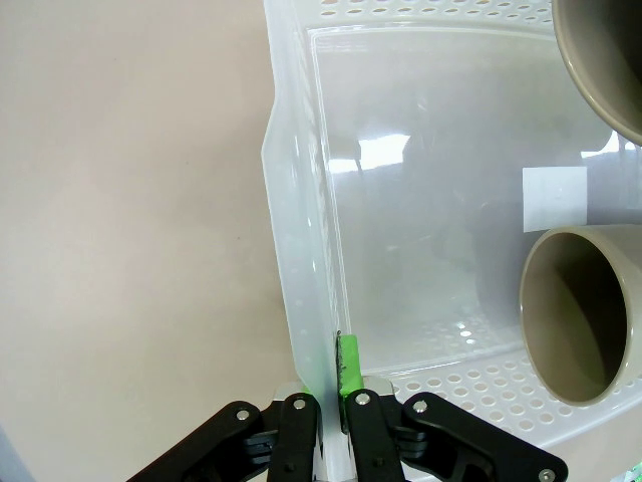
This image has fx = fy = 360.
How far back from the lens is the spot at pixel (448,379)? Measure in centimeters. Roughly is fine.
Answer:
About 19 cm.
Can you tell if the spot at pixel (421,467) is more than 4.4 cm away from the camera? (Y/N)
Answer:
Y
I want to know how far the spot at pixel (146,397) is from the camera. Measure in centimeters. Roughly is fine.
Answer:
About 24 cm from the camera.
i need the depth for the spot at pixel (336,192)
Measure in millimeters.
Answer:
It's 191 mm away.
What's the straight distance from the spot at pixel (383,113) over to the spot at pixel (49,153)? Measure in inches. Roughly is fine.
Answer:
I get 9 in.
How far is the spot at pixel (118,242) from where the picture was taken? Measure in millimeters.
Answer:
Its depth is about 209 mm.
